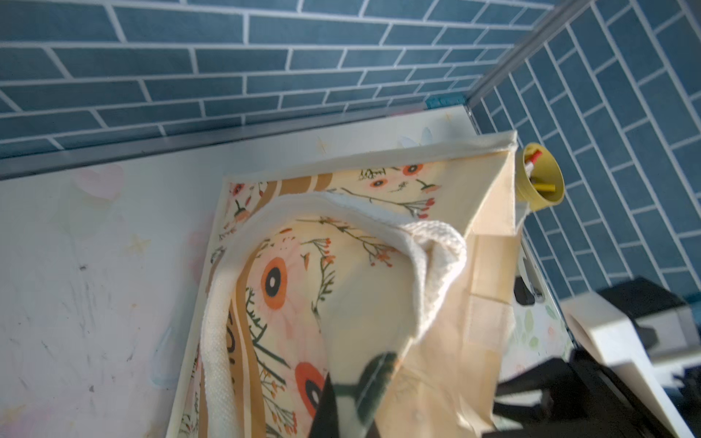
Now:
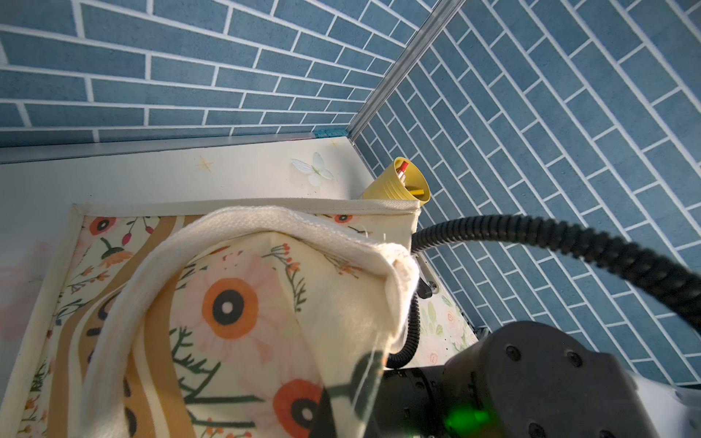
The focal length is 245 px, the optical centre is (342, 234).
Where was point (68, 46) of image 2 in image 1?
[235, 53]
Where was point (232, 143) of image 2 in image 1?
[345, 120]
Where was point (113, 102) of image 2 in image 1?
[259, 92]
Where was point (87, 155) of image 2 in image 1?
[237, 139]
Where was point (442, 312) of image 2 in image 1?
[542, 324]
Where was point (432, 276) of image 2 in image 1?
[539, 282]
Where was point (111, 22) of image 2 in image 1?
[268, 26]
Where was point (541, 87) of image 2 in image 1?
out of view
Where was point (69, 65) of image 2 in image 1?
[234, 67]
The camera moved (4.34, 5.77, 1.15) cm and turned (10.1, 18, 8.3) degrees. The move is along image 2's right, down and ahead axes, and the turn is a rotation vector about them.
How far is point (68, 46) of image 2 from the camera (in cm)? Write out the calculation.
Match in image 1: (235, 53)
Lens distortion: small, but non-square pixels can throw off triangulation
Depth by eye ≈ 26.1 cm
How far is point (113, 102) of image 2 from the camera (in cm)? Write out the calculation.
Match in image 1: (259, 92)
Lens distortion: small, but non-square pixels can throw off triangulation
Depth by eye ≈ 33.2 cm
